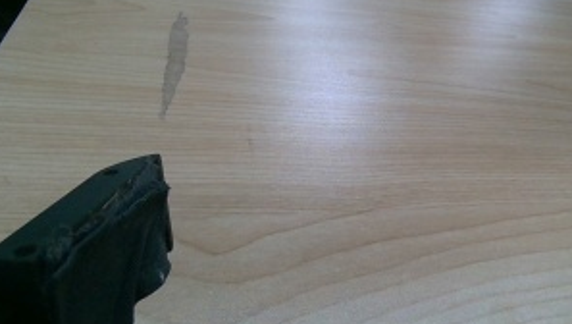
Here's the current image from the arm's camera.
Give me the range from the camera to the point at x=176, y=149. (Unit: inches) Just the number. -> 6.6
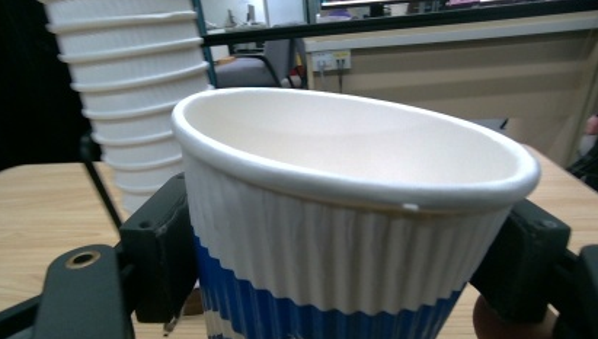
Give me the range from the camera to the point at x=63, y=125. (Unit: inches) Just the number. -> 49.3
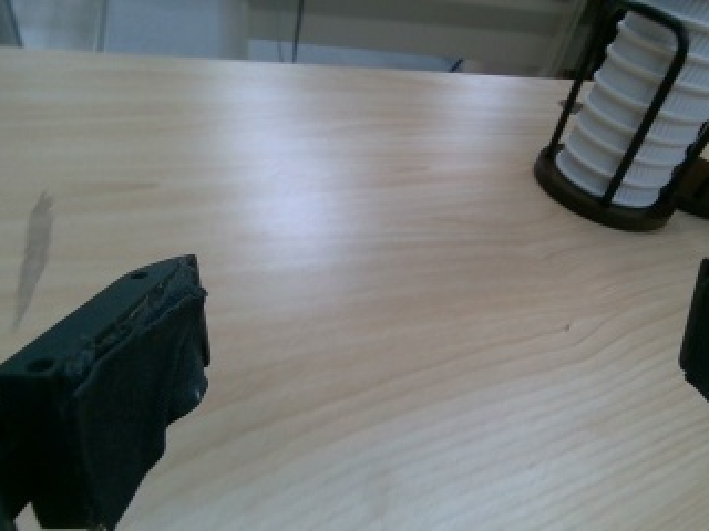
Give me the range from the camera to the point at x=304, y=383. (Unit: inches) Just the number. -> 7.5
